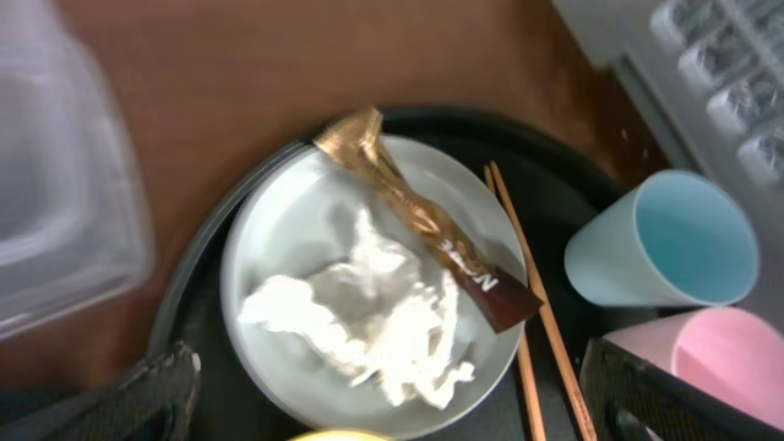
Query: Which sits nearest the claw tips: the plate near (289,237) or the round black tray near (561,190)?
Result: The nearer one: the plate.
Query: Would the gripper still be short of the pink cup near (714,344) after advancing 6cm in the direction it points? True or false?
Result: true
Query: how far sideways is the pink cup near (714,344) from the tool tip
Result: Just about 19.0cm right.
